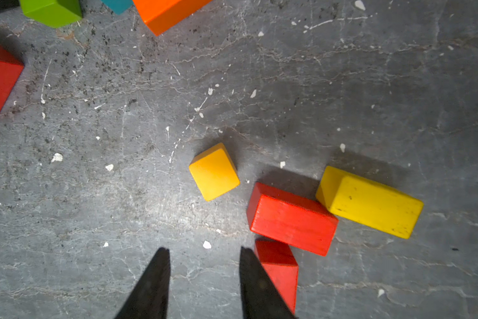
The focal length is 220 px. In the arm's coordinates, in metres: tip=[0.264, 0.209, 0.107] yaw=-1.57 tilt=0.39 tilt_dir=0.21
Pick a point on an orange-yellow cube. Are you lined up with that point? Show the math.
Orange-yellow cube: at (213, 171)
Spot straight below the gripper: (218, 199)
Gap right in the picture ≈ -0.003 m
Gap up in the picture ≈ 0.020 m
Picture right, in the arm's axes = (cos(yaw), sin(yaw)) = (cos(-1.57), sin(-1.57)) = (0.001, -1.000)
Picture up, in the arm's axes = (-sin(yaw), cos(yaw)) = (1.000, 0.001)
Move = gap right · picture right + gap up · picture up = -0.003 · (0.001, -1.000) + 0.020 · (1.000, 0.001) = (0.020, 0.003) m
New position = tip + move = (0.264, 0.209) + (0.020, 0.003) = (0.284, 0.212) m
Distance to move = √(0.020² + 0.003²) = 0.02022 m
Lined up (within 0.02 m)? 0.02022 ≥ 0.02, so no
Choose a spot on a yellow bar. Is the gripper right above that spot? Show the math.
Yellow bar: at (369, 201)
Spot straight below the gripper: (218, 199)
Gap right in the picture ≈ 0.110 m
Gap up in the picture ≈ 0.002 m
Picture right, in the arm's axes = (cos(yaw), sin(yaw)) = (cos(-1.57), sin(-1.57)) = (0.001, -1.000)
Picture up, in the arm's axes = (-sin(yaw), cos(yaw)) = (1.000, 0.001)
Move = gap right · picture right + gap up · picture up = 0.110 · (0.001, -1.000) + 0.002 · (1.000, 0.001) = (0.002, -0.110) m
New position = tip + move = (0.264, 0.209) + (0.002, -0.110) = (0.266, 0.099) m
Distance to move = √(0.002² + (-0.110)²) = 0.110 m
Lined up (within 0.02 m)? 0.110 ≥ 0.02, so no
